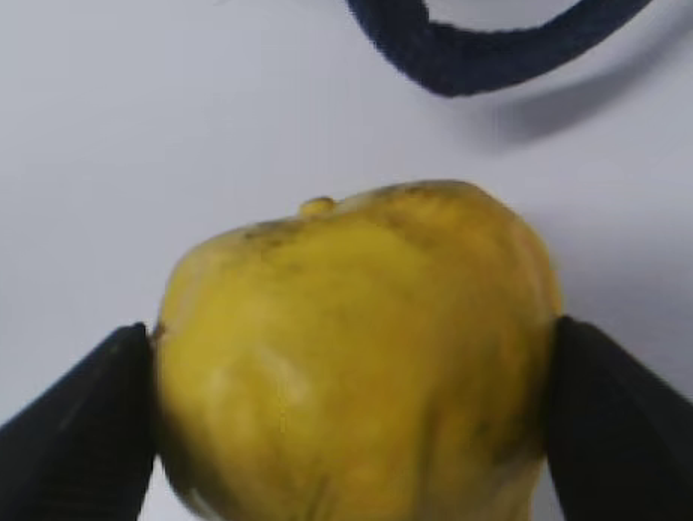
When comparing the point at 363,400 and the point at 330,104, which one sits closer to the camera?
the point at 363,400

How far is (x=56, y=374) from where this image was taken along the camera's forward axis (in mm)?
214

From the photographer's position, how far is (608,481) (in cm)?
9.6

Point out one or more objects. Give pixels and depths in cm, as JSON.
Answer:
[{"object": "pear", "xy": [350, 368], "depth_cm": 9.3}]

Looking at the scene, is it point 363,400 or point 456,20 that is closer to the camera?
point 363,400

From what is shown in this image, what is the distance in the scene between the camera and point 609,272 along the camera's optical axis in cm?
21.4

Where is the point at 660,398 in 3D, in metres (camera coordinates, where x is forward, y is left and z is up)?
(0.093, -0.039, -0.017)

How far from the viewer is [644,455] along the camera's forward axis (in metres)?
0.085

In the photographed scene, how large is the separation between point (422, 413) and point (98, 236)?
0.155 metres

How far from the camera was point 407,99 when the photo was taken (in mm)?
228

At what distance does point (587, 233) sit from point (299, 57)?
0.105 m

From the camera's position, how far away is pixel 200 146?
22.7 cm

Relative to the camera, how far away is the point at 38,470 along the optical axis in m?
0.079

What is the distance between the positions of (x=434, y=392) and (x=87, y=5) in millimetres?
199

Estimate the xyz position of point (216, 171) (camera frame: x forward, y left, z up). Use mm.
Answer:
(225, 40, 27)

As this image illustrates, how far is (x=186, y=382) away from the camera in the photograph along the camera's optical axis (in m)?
0.099

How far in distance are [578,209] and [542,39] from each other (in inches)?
2.14
